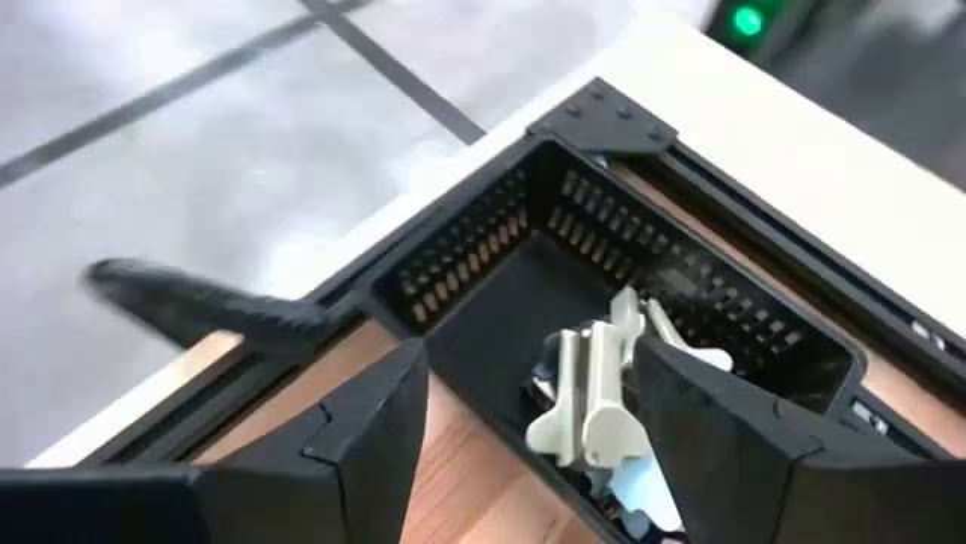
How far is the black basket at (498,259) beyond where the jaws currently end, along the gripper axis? 13.5 cm
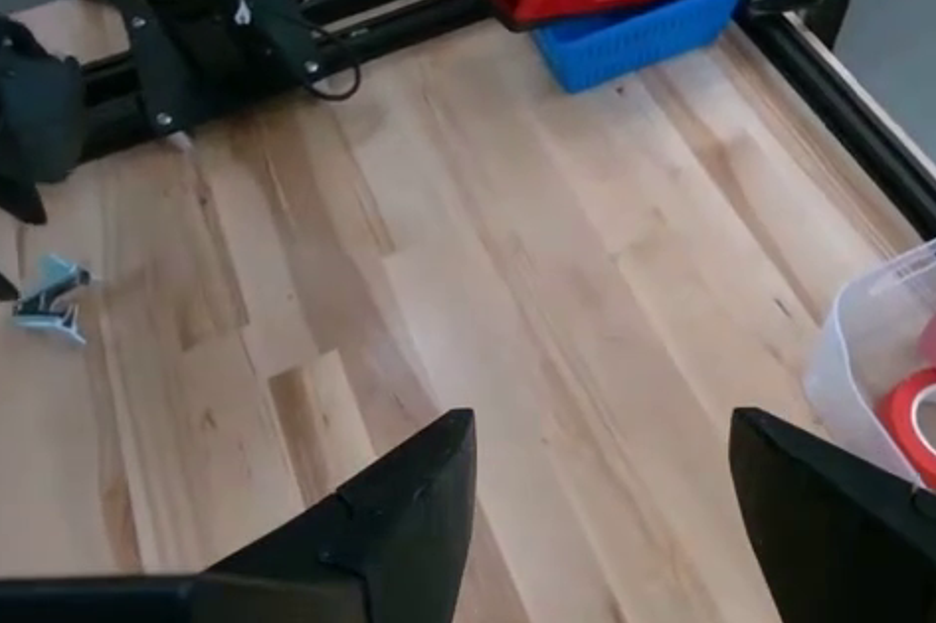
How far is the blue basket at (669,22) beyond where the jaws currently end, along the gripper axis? 39.3 cm
